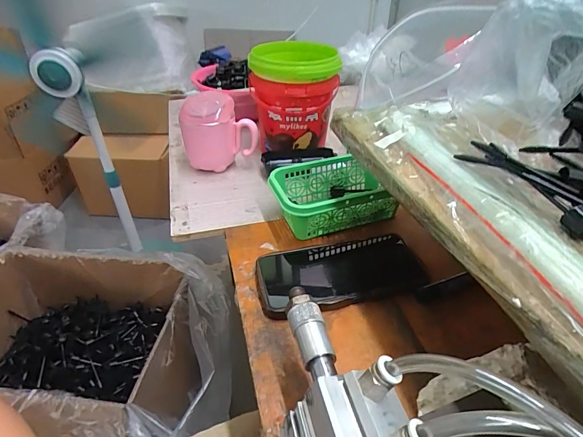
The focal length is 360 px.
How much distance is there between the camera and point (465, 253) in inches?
8.06

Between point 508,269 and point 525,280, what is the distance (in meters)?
0.010

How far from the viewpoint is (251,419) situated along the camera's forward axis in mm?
433

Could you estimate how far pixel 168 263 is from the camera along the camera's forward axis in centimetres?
75.4

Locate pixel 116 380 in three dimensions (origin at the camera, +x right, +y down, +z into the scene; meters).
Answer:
(-0.352, 0.327, 0.723)

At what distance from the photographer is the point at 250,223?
452 mm

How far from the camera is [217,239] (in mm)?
1434

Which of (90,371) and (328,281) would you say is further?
(90,371)

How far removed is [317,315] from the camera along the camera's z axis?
246mm

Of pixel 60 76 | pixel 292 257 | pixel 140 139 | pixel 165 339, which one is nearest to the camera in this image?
pixel 292 257

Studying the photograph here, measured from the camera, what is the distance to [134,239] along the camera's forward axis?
137.5 cm

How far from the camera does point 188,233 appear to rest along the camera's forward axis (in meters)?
0.436

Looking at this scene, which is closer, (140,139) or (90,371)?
(90,371)

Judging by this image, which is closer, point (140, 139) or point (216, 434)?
point (216, 434)

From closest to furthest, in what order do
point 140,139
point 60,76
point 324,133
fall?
1. point 324,133
2. point 60,76
3. point 140,139

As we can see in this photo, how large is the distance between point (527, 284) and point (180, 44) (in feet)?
5.133

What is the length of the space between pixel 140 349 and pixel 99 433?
0.795 feet

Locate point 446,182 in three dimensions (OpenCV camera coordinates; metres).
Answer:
(0.105, -0.024, 0.245)

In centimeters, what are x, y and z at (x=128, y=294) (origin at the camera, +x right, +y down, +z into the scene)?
(-38.2, 17.8, 84.0)

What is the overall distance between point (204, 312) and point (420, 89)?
1.567 ft

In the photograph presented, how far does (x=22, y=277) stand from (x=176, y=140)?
0.549 m

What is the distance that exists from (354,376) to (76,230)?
171.3cm

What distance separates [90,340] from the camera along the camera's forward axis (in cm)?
74.8
